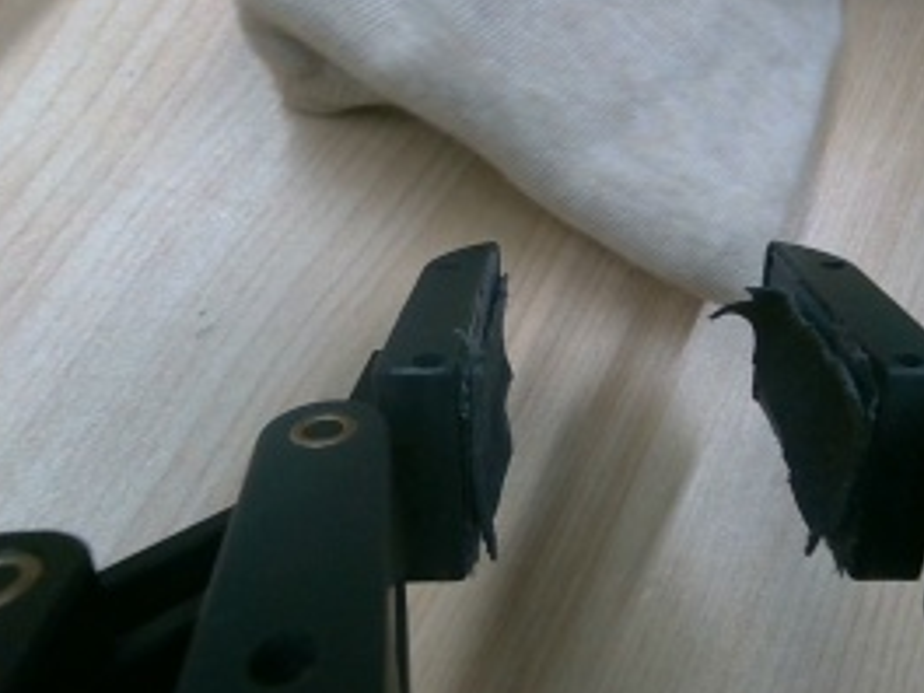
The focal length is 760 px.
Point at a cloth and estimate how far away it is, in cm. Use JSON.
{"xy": [600, 29], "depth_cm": 11.9}
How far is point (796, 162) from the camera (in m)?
0.126
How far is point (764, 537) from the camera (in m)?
0.121
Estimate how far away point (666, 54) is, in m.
0.122
